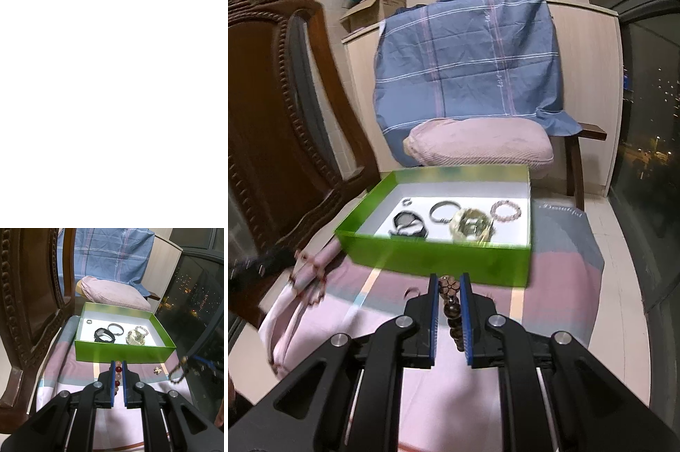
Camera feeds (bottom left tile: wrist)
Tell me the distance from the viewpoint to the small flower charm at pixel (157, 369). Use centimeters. 28 centimeters.
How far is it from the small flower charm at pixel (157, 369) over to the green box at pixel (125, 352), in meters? 0.12 meters.
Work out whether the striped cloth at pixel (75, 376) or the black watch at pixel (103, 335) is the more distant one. The black watch.
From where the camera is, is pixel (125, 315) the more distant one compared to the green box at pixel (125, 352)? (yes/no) Yes.
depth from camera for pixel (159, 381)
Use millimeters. 268 millimeters.
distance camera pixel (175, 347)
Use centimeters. 27 centimeters.
